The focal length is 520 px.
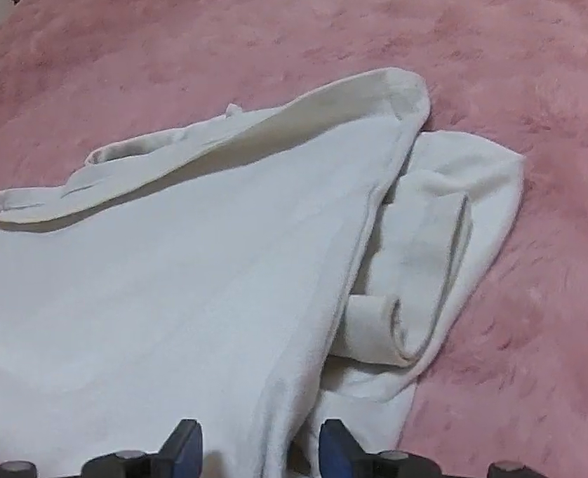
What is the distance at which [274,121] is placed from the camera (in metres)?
0.290

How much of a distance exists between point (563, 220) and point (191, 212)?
0.593 ft

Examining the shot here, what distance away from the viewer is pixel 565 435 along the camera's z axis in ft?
0.446

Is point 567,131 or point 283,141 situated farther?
point 283,141

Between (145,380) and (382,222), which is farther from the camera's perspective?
(382,222)

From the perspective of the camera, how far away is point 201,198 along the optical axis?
27.8cm

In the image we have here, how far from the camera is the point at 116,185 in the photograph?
0.333 metres

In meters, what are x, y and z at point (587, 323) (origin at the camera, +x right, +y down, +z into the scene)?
(0.104, 0.026, 0.162)

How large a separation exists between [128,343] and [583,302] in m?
0.183

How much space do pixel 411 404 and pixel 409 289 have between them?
4.7 cm

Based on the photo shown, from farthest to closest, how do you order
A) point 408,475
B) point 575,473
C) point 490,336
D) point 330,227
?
point 330,227, point 490,336, point 575,473, point 408,475

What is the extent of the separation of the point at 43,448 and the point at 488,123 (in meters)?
0.268

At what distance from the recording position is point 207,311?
202 mm

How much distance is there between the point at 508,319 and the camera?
179 mm

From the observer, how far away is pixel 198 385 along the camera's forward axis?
0.555 ft

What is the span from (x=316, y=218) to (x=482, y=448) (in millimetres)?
118

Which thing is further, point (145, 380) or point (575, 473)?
point (145, 380)

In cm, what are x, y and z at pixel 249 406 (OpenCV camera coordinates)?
(-1.3, 5.0, 15.1)

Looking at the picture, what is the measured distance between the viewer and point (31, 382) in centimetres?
22.4

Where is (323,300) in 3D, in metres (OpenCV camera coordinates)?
(0.010, 0.020, 0.175)

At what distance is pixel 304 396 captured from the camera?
0.492 ft

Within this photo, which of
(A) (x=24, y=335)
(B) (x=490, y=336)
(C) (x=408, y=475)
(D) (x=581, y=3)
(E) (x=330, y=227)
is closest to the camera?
(C) (x=408, y=475)

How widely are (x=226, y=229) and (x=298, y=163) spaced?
0.184 ft
